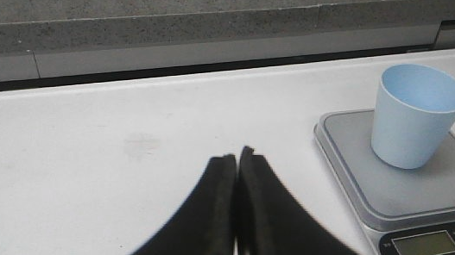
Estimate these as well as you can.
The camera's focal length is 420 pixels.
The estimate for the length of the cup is 10.1 centimetres.
